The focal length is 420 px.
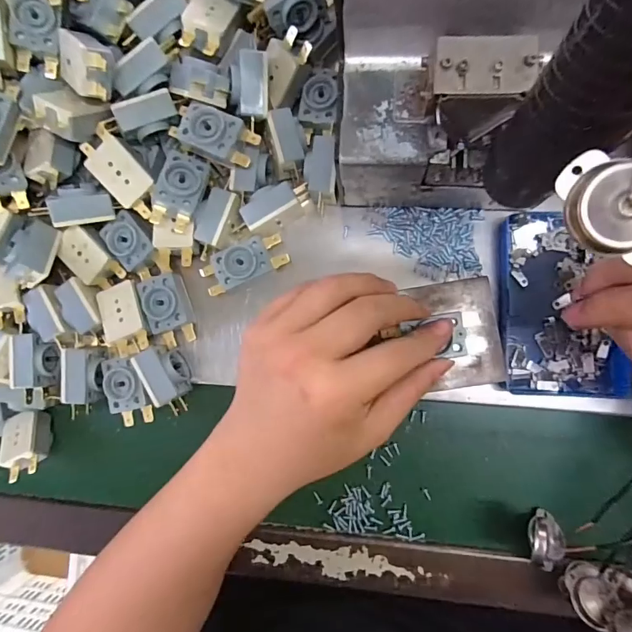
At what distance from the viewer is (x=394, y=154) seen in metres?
0.209

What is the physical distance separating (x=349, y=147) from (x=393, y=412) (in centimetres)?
14.2

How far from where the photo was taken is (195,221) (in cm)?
27.7

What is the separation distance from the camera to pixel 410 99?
0.680ft

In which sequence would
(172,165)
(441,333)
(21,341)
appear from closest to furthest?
(441,333) → (172,165) → (21,341)

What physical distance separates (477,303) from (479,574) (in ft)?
0.612

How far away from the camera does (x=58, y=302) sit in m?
0.286

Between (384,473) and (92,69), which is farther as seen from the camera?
(384,473)

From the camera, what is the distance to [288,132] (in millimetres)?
272

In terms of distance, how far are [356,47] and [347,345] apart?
150 millimetres

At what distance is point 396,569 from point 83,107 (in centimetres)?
36.6

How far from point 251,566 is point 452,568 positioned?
141 mm

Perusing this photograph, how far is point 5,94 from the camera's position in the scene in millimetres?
247

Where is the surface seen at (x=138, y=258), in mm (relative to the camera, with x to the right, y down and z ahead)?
(-121, -39, 287)

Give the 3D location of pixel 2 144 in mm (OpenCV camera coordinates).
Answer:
(-183, -100, 246)

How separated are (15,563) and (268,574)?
1222 millimetres

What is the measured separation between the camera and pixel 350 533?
0.302 meters

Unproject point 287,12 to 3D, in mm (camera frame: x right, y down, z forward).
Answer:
(-18, -187, 261)

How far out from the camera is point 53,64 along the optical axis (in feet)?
0.859

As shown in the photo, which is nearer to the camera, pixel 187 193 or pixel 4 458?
pixel 187 193

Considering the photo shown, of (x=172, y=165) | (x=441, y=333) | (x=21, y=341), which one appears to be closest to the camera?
(x=441, y=333)

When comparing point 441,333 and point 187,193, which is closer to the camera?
point 441,333

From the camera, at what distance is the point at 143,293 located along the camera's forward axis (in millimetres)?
283
